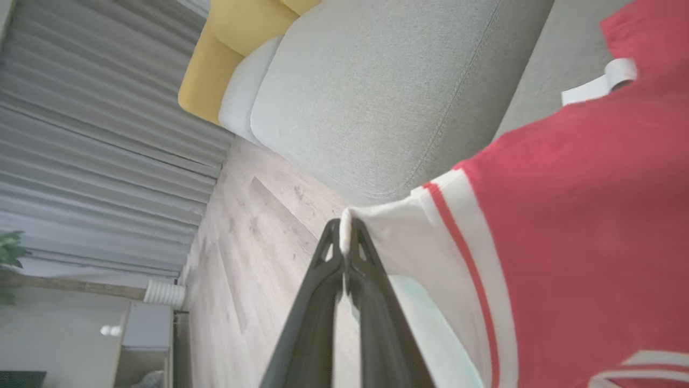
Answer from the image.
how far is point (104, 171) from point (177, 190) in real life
0.683 metres.

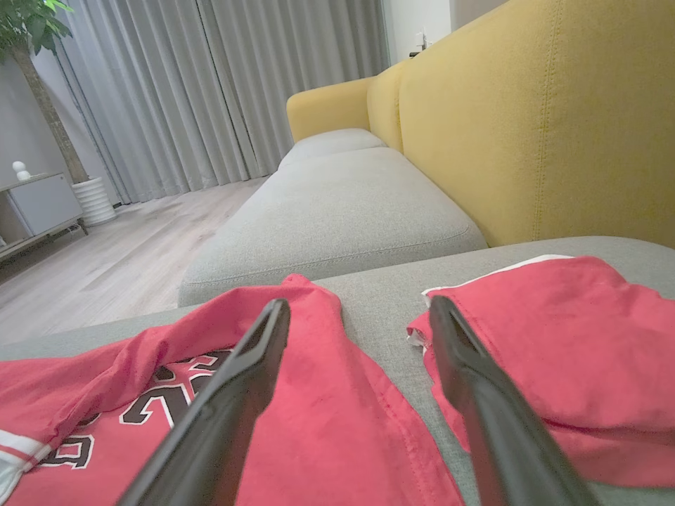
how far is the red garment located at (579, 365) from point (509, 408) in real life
0.148 metres.

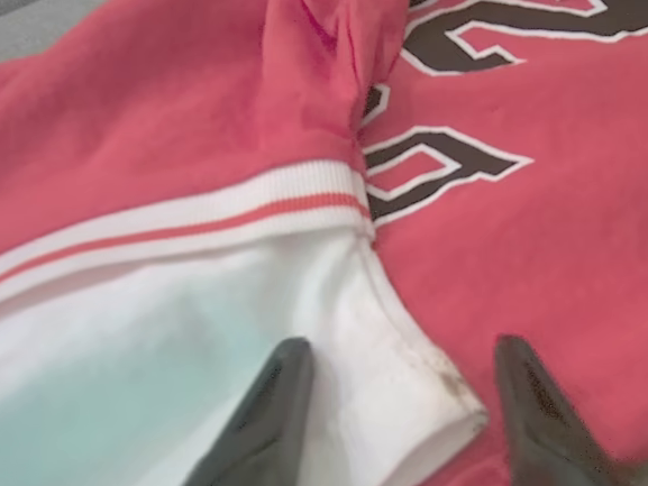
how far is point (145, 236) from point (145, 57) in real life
0.053 metres.

